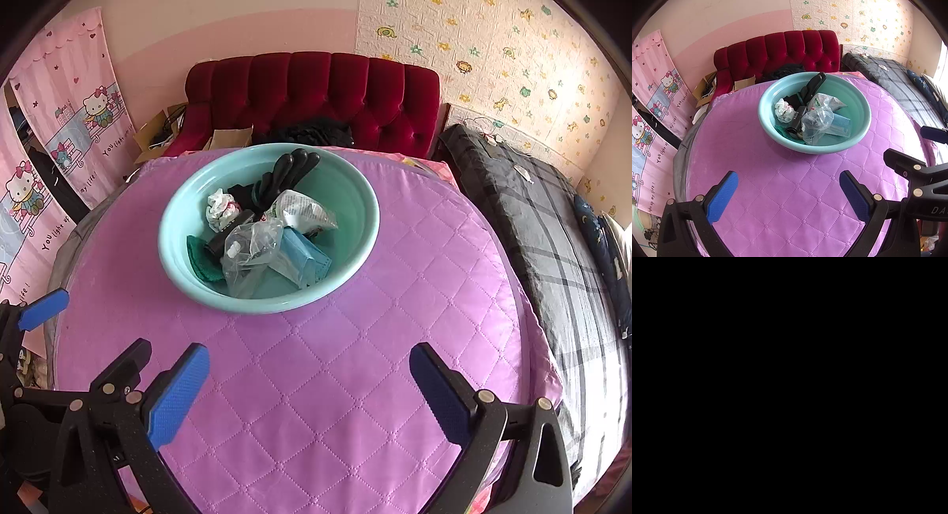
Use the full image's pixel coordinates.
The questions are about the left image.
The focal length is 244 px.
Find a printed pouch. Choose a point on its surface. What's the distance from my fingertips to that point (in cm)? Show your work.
Where the fingertips would meet: pixel (314, 341), depth ≈ 12.9 cm
Printed pouch: pixel (301, 211), depth ≈ 30.0 cm
Forward = object depth − fingertip depth = 30.0 − 12.9 = 17.1 cm
Right of the fingertips ≈ -1.4 cm
Down from the fingertips ≈ -11.6 cm
Distance = √(forward² + right² + down²) = √(17.1² + (-1.4)² + (-11.6)²) = 20.7 cm
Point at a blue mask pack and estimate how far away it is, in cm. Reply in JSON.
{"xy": [308, 257], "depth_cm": 25.3}
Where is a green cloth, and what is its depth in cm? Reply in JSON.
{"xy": [199, 257], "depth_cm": 28.9}
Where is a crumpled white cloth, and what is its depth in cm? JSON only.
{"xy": [219, 208], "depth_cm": 32.8}
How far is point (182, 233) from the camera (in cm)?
28.6
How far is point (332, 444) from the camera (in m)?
0.223
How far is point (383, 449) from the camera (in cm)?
21.6
